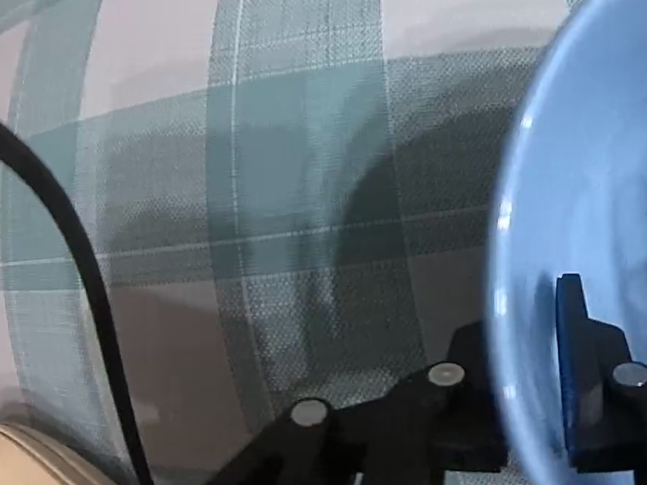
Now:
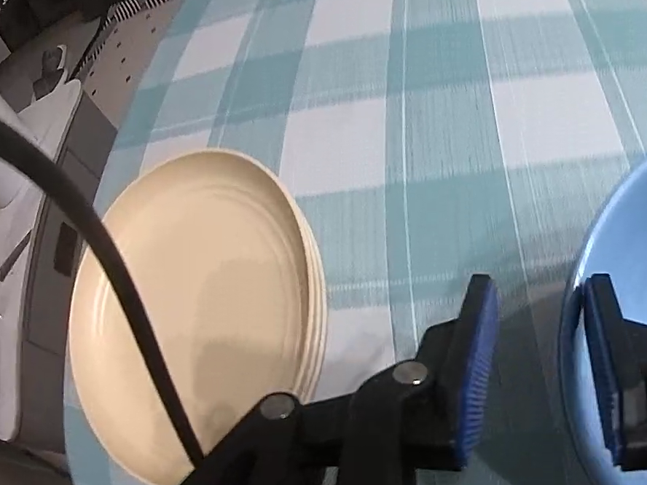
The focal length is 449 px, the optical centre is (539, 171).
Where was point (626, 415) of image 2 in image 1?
on the gripper
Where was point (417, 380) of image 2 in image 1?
on the gripper
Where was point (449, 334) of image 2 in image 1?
on the gripper
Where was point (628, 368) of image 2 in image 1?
on the gripper
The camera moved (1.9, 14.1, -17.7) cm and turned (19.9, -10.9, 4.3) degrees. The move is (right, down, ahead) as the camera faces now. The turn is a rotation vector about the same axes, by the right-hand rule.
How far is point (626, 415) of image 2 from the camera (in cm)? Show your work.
Same point in image 1: it moves with the camera, so can't triangulate
Depth ~ 6.8 cm
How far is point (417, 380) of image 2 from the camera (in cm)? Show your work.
Same point in image 1: it moves with the camera, so can't triangulate
Depth ~ 7.4 cm
